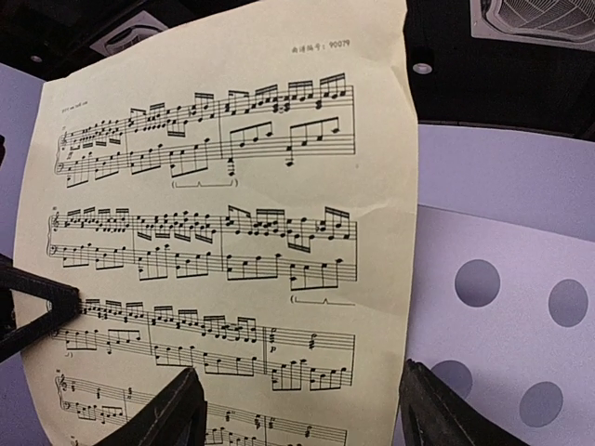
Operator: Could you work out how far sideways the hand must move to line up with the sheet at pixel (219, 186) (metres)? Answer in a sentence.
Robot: The side offset from the fingertips to the sheet at pixel (219, 186) works out to 0.033 m left.
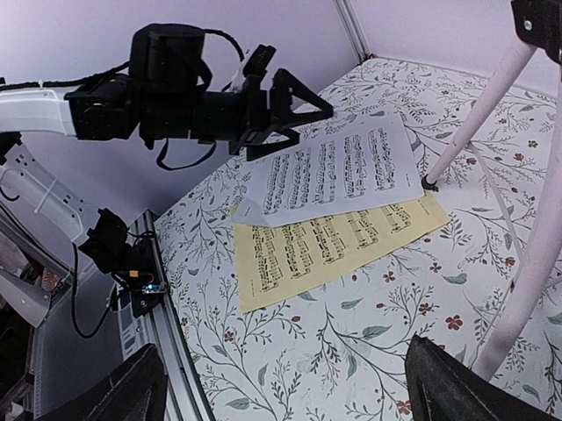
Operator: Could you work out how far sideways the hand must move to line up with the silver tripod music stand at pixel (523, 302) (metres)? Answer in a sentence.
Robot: The side offset from the fingertips to the silver tripod music stand at pixel (523, 302) works out to 0.098 m right.
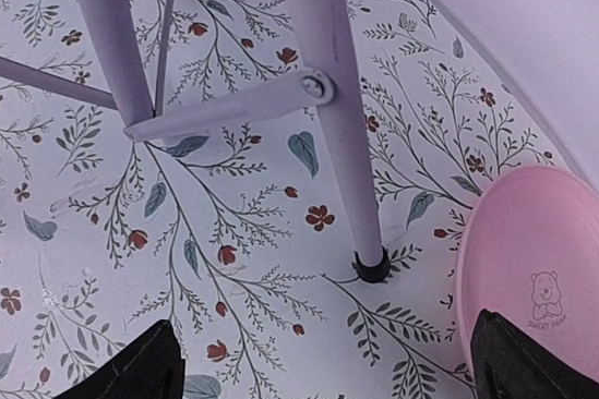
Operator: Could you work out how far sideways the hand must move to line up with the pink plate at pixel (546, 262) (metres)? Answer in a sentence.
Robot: The side offset from the fingertips to the pink plate at pixel (546, 262) works out to 0.171 m right.
